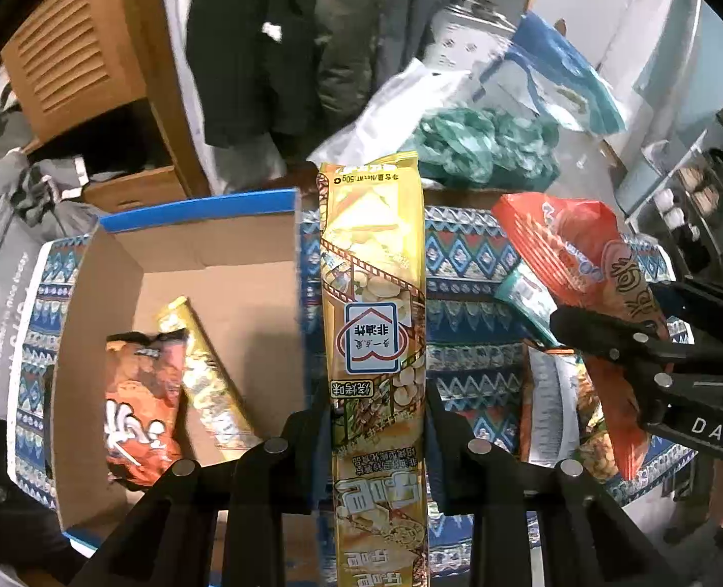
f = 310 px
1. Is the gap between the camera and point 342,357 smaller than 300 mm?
Yes.
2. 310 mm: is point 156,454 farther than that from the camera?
No.
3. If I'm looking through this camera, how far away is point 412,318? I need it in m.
0.104 m or so.
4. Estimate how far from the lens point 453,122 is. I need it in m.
I'd estimate 0.423 m.
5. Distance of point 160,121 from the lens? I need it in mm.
Somewhere near 494 mm.
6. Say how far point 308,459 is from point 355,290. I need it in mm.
Approximately 57 mm.
